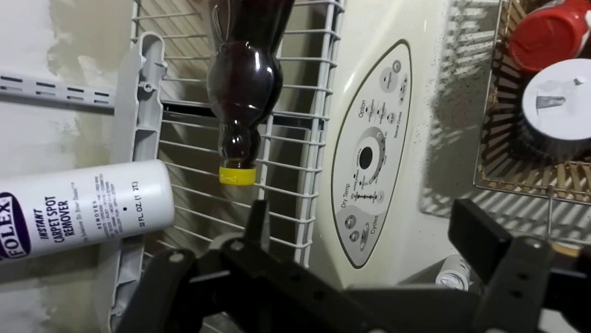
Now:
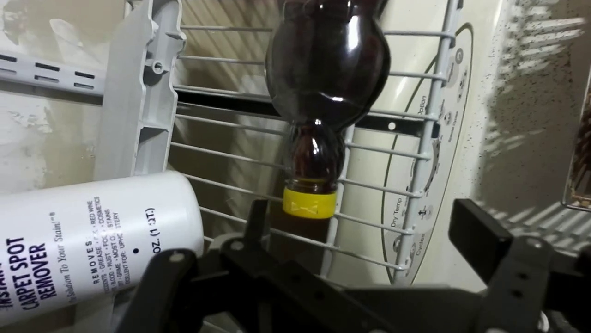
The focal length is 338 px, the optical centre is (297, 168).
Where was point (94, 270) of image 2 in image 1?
[98, 219]
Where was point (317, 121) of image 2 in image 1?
[236, 121]
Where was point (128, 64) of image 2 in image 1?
[128, 86]
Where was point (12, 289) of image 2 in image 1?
[48, 227]
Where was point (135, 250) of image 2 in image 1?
[125, 208]
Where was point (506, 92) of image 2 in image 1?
[446, 94]
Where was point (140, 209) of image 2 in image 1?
[128, 182]
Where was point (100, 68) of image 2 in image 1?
[113, 89]
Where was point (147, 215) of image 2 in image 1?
[133, 186]
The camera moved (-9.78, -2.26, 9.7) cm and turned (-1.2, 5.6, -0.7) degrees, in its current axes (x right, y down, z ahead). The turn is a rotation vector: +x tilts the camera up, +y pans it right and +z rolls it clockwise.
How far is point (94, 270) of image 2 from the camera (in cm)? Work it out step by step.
Same point in image 1: (98, 219)
Lens distortion: small
With the camera's turn undone = (98, 219) rotated by (1.2, -5.6, 0.7) degrees = (51, 212)
Parallax in y = 212 - 270 = -58 px
Pixels from centre = 212 - 168 = 44 px
Depth = (focal length × move down - pixels from centre × move ahead) / parallax = (338 × (-2.26) - 44 × 9.7) / (-58) = (-763.88 - 426.8) / (-58) = -1190.68 / (-58) = 20.5 cm
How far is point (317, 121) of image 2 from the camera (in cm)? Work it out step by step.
Same point in image 1: (236, 121)
Lens distortion: small
With the camera's turn undone = (236, 121) rotated by (1.2, -5.6, 0.7) degrees = (202, 112)
Parallax in x = 202 - 317 = -115 px
Pixels from centre = 202 - 297 = -95 px
Depth = (focal length × move right - pixels from centre × move ahead) / parallax = (338 × (-9.78) - (-95) × 9.7) / (-115) = (-3305.64 - (-921.5)) / (-115) = -2384.14 / (-115) = 20.7 cm
